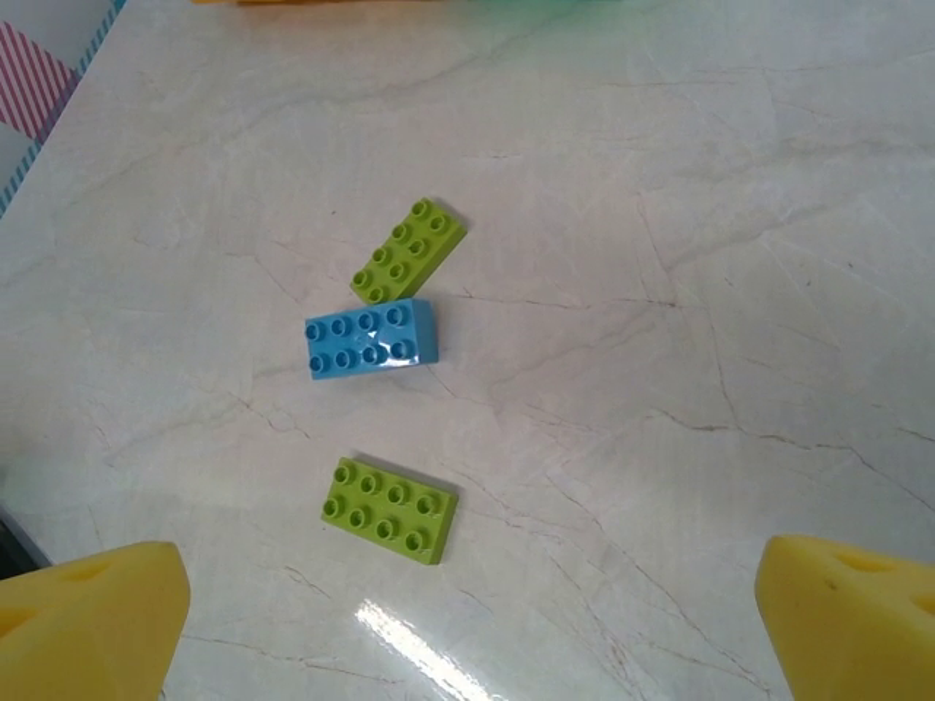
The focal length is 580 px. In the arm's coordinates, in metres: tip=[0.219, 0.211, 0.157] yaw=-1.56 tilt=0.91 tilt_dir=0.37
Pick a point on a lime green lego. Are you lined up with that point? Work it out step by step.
Lime green lego: pixel (401, 514)
Going straight down, the gripper lands at: (628, 572)
Gap right in the picture ≈ -0.096 m
Gap up in the picture ≈ 0.026 m
Picture right, in the arm's axes = (cos(yaw), sin(yaw)) = (cos(-1.56), sin(-1.56)) = (0.011, -1.000)
Picture up, in the arm's axes = (-sin(yaw), cos(yaw)) = (1.000, 0.011)
Move = gap right × picture right + gap up × picture up = -0.096 × (0.011, -1.000) + 0.026 × (1.000, 0.011) = (0.025, 0.096) m
Goal = tip + move = (0.219, 0.211) + (0.025, 0.096) = (0.244, 0.307) m
Length of the move = √(0.025² + 0.096²) = 0.099 m
Lined up (within 0.02 m)? 0.099 ≥ 0.02, so no
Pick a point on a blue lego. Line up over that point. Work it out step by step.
Blue lego: pixel (382, 336)
Going straight down, the gripper lands at: (628, 572)
Gap right in the picture ≈ -0.100 m
Gap up in the picture ≈ 0.108 m
Picture right, in the arm's axes = (cos(yaw), sin(yaw)) = (cos(-1.56), sin(-1.56)) = (0.011, -1.000)
Picture up, in the arm's axes = (-sin(yaw), cos(yaw)) = (1.000, 0.011)
Move = gap right × picture right + gap up × picture up = -0.100 × (0.011, -1.000) + 0.108 × (1.000, 0.011) = (0.107, 0.101) m
Goal = tip + move = (0.219, 0.211) + (0.107, 0.101) = (0.326, 0.312) m
Length of the move = √(0.107² + 0.101²) = 0.147 m
Already lined up (within 0.02 m)? 0.147 ≥ 0.02, so no
